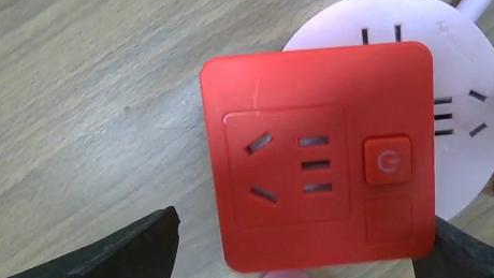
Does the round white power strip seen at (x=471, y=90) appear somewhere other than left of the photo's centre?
yes
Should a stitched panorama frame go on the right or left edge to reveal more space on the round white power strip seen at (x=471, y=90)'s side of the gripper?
right
